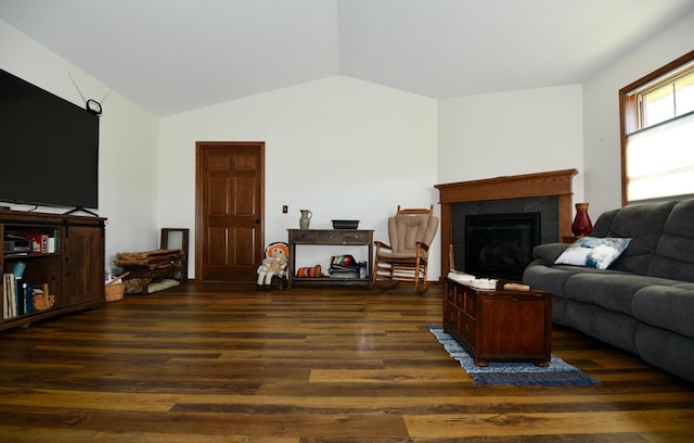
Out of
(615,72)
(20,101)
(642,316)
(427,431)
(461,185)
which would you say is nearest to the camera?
(427,431)

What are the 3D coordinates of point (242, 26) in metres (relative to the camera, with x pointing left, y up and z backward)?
(1.03, 1.92, -3.57)

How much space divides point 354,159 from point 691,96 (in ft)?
11.2

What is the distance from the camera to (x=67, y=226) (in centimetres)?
286

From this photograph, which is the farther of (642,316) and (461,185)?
(461,185)

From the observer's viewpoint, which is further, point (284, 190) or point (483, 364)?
point (284, 190)

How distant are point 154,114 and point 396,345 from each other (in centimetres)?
451

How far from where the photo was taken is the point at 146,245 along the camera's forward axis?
4.69 m

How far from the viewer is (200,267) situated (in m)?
4.97

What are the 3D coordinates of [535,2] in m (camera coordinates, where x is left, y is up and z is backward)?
(-1.54, 1.79, -2.97)

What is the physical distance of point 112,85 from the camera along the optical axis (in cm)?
393

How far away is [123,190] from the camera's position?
4184mm

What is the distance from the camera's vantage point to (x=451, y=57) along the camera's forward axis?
400cm

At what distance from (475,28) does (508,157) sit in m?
1.62

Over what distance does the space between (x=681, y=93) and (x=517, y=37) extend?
143 cm

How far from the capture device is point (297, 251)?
5000 mm

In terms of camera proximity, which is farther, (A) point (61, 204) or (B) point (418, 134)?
(B) point (418, 134)

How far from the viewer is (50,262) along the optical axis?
2762 millimetres

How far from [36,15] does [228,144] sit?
8.00 feet

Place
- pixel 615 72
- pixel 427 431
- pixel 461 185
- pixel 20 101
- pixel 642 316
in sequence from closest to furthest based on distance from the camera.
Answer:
pixel 427 431, pixel 642 316, pixel 20 101, pixel 615 72, pixel 461 185

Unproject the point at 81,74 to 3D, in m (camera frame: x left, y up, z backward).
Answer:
(2.59, 1.44, -3.54)

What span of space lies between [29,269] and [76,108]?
1515mm

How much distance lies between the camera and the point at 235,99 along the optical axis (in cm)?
504
